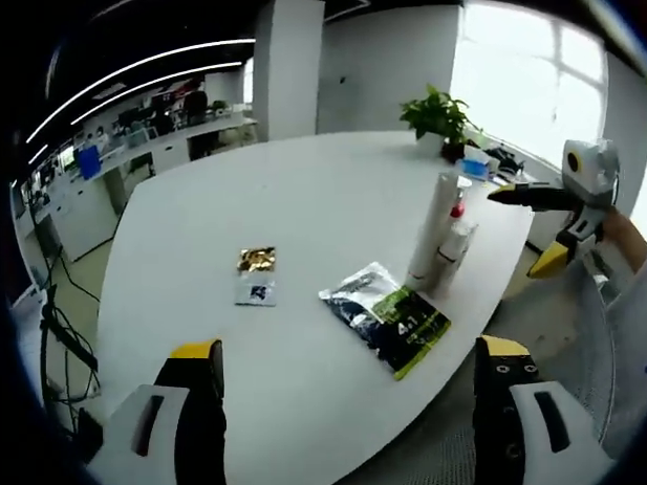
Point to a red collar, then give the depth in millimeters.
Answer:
(457, 212), 254 millimeters

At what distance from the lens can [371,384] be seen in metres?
0.20

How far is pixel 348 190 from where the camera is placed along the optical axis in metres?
0.57

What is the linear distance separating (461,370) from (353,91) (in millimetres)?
3298

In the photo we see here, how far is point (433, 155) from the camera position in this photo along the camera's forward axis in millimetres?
923

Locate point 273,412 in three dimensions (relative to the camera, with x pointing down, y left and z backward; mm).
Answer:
(175, 57, -177)

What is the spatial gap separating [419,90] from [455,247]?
8.581 ft

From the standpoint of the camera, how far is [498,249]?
15.12 inches

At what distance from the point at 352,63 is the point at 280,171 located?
2879 millimetres

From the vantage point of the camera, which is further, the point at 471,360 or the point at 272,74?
the point at 272,74

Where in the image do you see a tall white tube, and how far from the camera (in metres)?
(436, 225), 0.233 metres

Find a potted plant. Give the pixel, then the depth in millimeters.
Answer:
[440,115], 810 millimeters

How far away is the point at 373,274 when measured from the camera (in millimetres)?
335

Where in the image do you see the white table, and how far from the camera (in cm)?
[300, 189], 57.7 cm

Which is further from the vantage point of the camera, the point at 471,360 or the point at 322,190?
the point at 322,190

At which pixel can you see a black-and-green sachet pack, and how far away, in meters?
(389, 316), 0.269 meters

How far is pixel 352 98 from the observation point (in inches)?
104.55

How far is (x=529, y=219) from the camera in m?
0.52

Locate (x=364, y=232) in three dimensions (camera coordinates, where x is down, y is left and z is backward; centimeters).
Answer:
(-2.0, -7.9, -42.7)

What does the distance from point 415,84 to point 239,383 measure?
2.88 meters

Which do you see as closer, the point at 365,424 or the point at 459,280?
the point at 365,424

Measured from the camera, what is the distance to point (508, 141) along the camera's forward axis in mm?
1466
